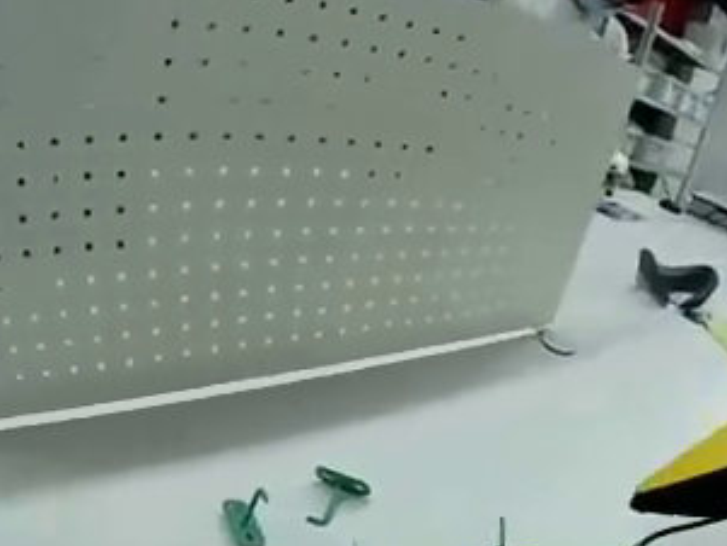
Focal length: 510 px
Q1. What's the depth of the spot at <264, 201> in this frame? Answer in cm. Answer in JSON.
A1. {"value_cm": 40}

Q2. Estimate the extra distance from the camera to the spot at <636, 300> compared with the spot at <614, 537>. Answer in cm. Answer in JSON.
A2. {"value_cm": 48}

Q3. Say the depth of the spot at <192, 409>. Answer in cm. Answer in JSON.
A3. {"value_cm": 43}

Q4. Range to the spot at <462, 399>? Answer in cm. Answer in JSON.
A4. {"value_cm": 50}

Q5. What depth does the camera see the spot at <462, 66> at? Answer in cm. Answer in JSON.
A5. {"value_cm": 42}

